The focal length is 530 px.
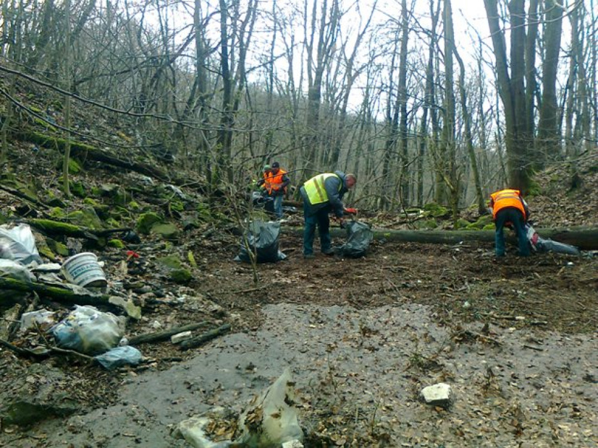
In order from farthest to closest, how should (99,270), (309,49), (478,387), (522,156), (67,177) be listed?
1. (309,49)
2. (522,156)
3. (67,177)
4. (99,270)
5. (478,387)

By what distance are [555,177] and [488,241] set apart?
186 inches

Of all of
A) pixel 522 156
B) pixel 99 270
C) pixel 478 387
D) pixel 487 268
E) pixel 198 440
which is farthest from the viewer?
pixel 522 156

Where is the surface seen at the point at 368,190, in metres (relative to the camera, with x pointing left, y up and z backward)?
(-2.03, 0.97, -15.36)

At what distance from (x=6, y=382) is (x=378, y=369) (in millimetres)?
2646

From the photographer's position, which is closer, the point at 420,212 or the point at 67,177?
the point at 67,177

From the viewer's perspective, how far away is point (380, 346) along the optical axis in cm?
452

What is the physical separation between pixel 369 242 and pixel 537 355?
4.37 metres

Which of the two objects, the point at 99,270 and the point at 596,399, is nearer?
the point at 596,399

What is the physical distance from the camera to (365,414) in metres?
3.39

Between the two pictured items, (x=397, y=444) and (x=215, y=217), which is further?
(x=215, y=217)

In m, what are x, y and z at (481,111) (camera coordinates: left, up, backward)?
(-7.10, 4.39, -20.52)

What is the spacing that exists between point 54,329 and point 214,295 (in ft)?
6.80

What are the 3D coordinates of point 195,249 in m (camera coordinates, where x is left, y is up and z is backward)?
(1.58, -0.40, -8.08)

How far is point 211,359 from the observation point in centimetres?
429

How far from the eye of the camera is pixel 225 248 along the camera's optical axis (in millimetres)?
8367

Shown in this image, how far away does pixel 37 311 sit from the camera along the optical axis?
4426 mm

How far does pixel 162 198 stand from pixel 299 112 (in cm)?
971

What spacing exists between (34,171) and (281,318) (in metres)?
6.06

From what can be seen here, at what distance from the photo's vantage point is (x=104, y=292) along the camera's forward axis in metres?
5.16

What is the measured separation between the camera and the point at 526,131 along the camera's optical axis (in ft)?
38.7

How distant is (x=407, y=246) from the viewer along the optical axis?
28.5ft

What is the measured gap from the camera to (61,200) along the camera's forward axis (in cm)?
840
